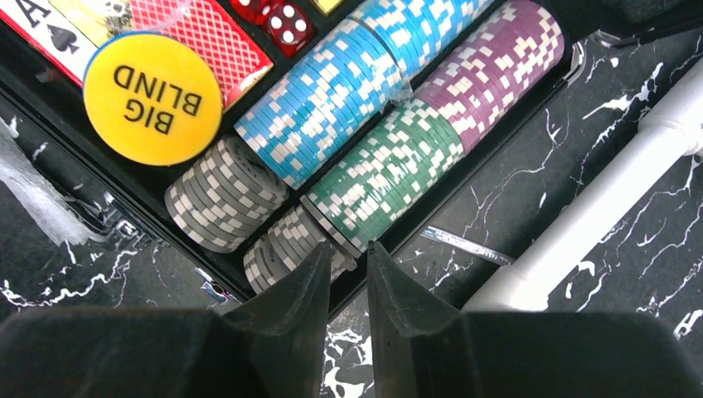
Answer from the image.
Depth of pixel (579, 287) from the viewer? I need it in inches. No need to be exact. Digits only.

10

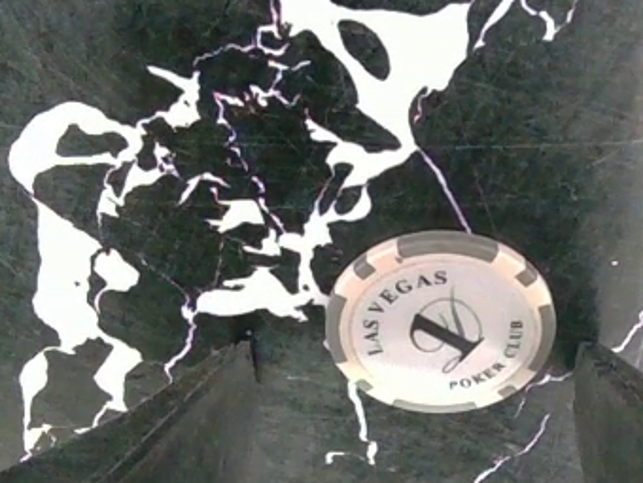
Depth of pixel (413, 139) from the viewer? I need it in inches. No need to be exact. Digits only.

5

